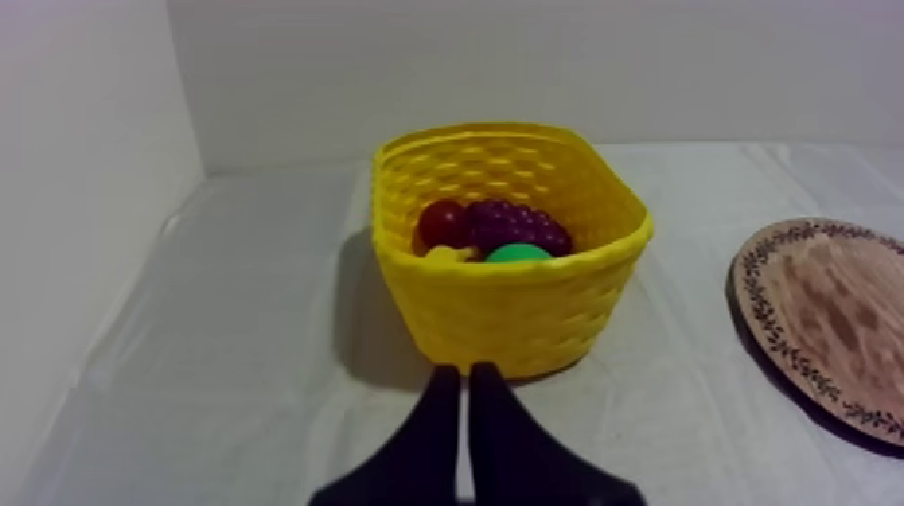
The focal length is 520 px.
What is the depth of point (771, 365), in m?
0.341
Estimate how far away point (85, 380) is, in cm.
37.8
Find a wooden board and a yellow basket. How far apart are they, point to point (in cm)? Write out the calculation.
Wooden board: at (834, 323), depth: about 35.8 cm
Yellow basket: at (511, 323), depth: about 31.8 cm
Difference in the image plane: about 29.5 cm
Depth difference = 35.8 - 31.8 = 4.0 cm
Straight-line distance = sqrt(difference in the image plane^2 + depth difference^2) = sqrt(29.5^2 + 4.0^2) = 29.8 cm
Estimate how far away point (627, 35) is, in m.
0.610
